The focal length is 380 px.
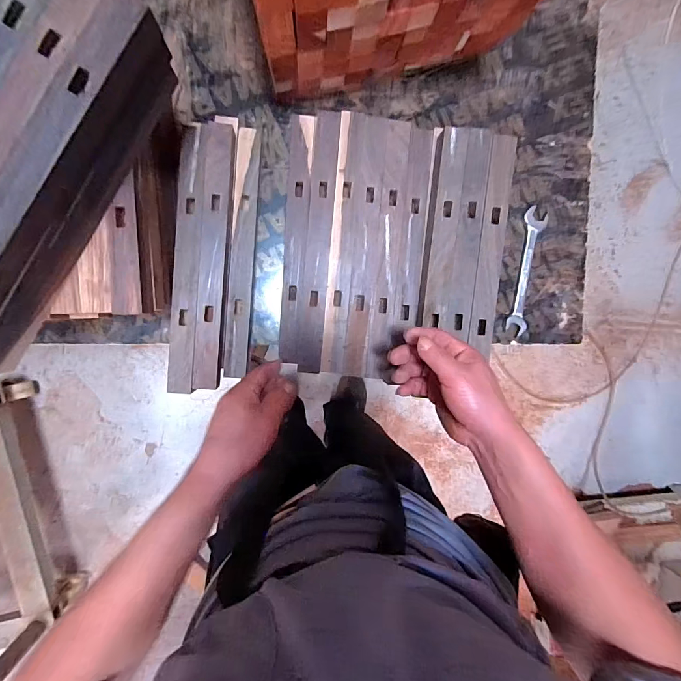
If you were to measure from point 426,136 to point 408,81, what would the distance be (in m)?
0.123

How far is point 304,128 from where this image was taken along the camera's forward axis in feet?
1.603

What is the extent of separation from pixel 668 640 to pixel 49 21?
653 mm

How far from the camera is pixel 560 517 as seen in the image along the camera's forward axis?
0.337 metres

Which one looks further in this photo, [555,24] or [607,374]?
[607,374]

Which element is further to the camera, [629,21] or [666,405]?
[666,405]

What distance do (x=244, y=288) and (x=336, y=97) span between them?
29.0cm

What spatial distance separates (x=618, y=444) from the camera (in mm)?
1392

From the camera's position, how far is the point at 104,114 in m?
0.298

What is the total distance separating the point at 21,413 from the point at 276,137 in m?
1.163

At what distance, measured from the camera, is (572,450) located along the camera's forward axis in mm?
1343

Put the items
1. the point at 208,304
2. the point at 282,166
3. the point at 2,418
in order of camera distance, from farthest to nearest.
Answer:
the point at 2,418 → the point at 282,166 → the point at 208,304

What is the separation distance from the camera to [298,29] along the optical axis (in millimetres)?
370

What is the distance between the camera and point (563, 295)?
1.856 ft

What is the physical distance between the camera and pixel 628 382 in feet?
4.488

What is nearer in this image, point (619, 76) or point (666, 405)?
point (619, 76)

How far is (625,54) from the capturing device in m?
1.260

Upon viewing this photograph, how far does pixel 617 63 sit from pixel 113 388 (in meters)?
1.976

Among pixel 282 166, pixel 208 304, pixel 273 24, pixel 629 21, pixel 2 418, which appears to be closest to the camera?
pixel 273 24

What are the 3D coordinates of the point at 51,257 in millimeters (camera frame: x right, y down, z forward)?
(-257, -74, 330)

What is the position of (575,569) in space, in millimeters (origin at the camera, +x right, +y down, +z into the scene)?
(200, 196, 324)

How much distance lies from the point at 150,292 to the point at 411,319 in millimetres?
310

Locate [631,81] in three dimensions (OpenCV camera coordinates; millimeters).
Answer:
(963, -861, 1271)
